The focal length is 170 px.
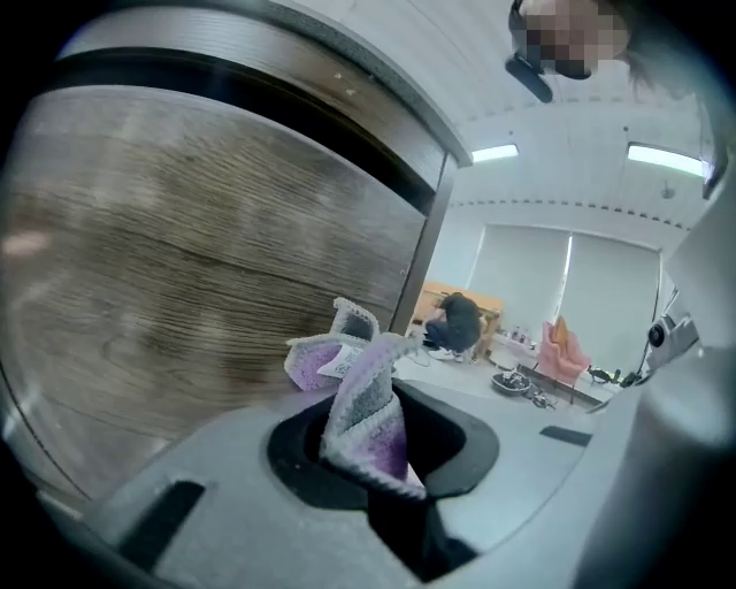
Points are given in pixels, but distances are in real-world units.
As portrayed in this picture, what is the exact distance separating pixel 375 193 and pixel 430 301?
3.279 meters

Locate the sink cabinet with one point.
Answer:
(194, 266)

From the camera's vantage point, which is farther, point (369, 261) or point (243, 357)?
point (369, 261)

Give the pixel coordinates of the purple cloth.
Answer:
(359, 396)

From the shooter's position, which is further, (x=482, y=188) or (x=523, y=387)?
(x=482, y=188)

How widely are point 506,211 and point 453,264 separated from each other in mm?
1614

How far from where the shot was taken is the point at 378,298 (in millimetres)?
128

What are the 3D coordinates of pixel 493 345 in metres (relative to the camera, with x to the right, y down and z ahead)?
(2.043, 0.906, 2.656)

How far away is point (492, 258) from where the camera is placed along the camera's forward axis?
3.171 metres

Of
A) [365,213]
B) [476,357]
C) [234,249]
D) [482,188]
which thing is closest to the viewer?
[234,249]

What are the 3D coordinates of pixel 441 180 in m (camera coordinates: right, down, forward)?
(0.055, -0.099, 0.131)

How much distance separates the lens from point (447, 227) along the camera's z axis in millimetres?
3934

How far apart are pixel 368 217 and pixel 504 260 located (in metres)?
3.895

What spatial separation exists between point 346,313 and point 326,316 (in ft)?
0.055

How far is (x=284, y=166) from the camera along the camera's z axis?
70 millimetres

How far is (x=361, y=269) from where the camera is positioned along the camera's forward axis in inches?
4.46

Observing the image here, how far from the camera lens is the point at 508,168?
6.481ft

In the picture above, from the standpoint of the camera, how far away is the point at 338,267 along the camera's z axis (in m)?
0.103

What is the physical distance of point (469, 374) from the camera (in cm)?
165.5
